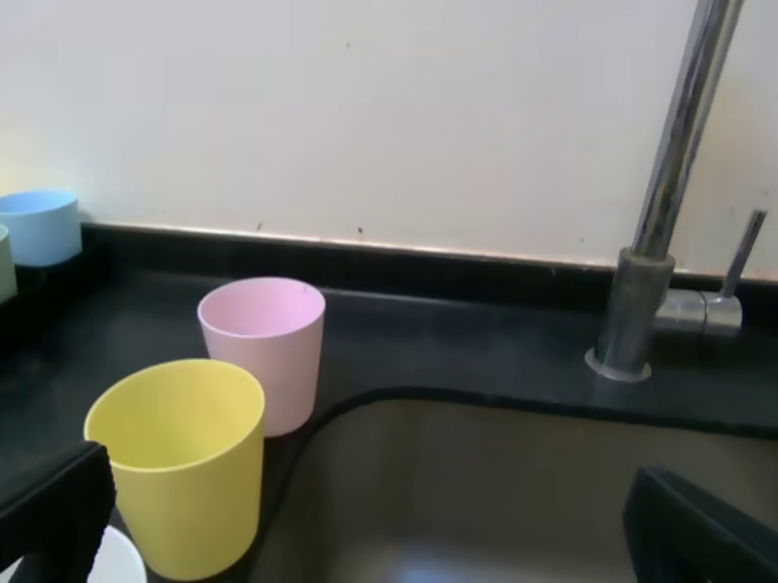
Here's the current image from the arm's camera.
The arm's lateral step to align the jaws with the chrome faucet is 19.3cm right.
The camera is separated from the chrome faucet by 37.0cm.
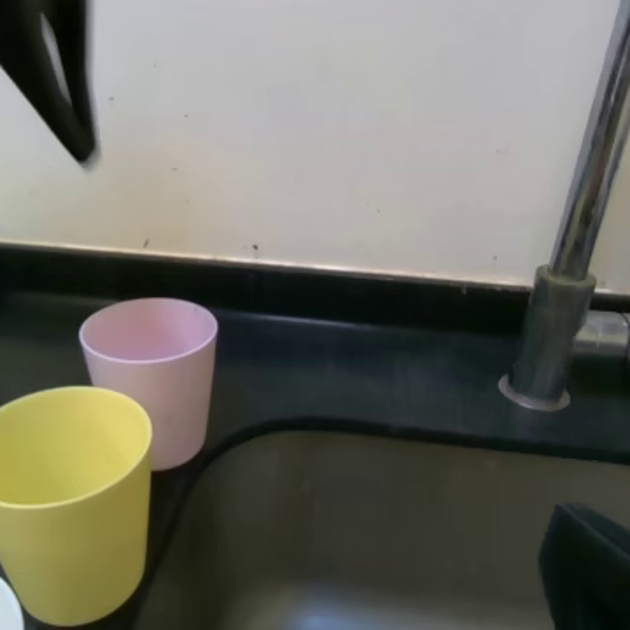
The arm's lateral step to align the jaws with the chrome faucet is 19.0cm right.
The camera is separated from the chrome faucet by 36.9cm.
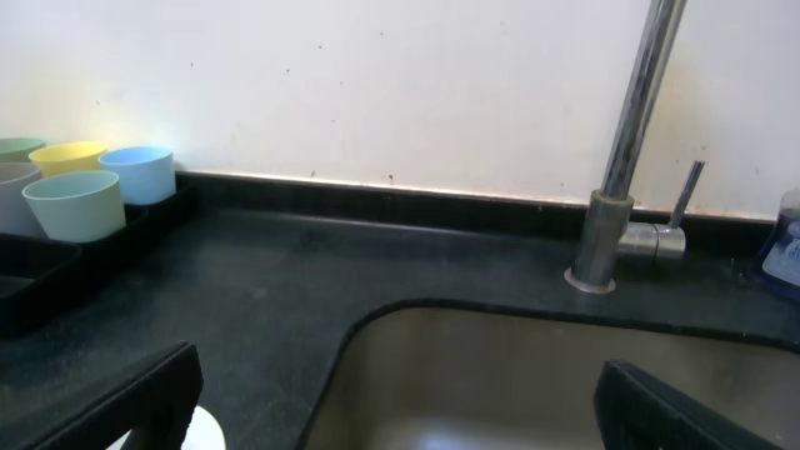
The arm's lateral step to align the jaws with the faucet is 19.0cm right.
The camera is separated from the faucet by 37.1cm.
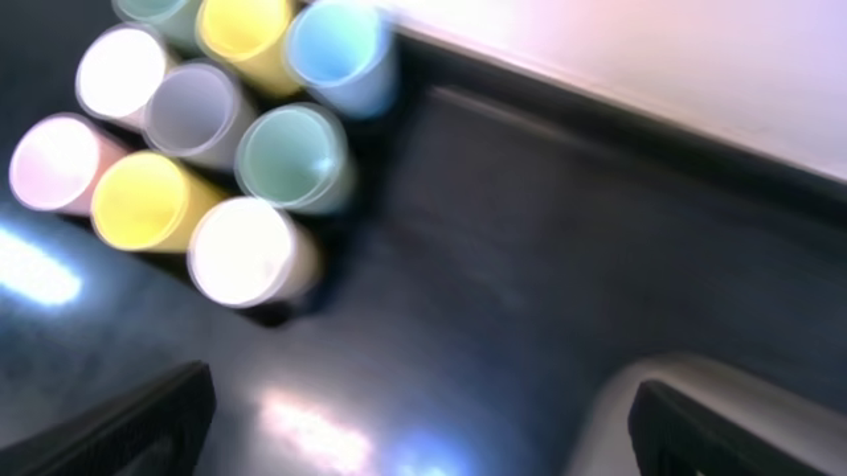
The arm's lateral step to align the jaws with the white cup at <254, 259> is 12.5cm left.
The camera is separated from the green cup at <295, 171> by 35.4cm.
